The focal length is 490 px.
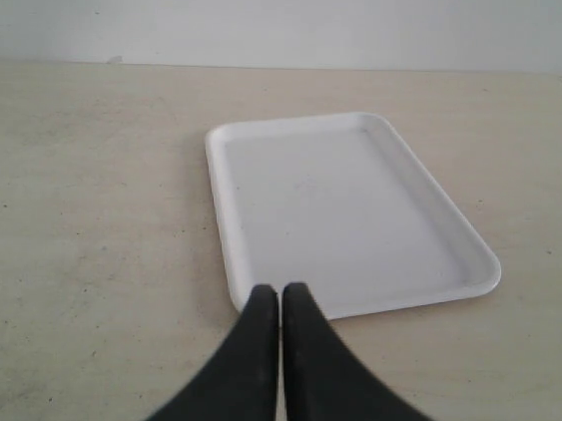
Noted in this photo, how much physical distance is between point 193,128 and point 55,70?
0.249 m

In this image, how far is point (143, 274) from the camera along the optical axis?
0.364 m

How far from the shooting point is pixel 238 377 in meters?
0.078

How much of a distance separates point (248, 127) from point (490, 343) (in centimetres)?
31.7

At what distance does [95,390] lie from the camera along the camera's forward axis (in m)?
0.293

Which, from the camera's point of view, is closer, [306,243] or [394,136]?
[306,243]

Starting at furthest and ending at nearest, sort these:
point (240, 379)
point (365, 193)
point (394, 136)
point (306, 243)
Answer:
1. point (394, 136)
2. point (365, 193)
3. point (306, 243)
4. point (240, 379)

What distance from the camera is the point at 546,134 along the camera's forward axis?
21.36 inches

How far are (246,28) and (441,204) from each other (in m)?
0.368

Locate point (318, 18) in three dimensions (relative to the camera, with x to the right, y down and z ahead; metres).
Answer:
(0.049, -0.249, 0.628)

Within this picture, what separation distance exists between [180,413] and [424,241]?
355mm

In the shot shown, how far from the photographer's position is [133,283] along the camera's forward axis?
357 millimetres

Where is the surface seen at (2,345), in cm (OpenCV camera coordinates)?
(-17.3, 8.4, 31.5)

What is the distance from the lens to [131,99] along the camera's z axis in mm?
587

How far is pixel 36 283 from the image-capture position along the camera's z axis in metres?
0.355

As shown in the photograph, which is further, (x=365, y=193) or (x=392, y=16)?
(x=392, y=16)

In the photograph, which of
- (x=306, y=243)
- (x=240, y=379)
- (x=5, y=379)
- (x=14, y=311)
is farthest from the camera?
(x=306, y=243)

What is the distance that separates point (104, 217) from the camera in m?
0.414

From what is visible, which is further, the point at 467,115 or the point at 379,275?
the point at 467,115

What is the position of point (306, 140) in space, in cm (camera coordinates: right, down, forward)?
(2.8, -7.5, 52.0)

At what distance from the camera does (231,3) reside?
61.8 cm

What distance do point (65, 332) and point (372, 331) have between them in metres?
0.199

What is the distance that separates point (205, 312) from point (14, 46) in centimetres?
53.2
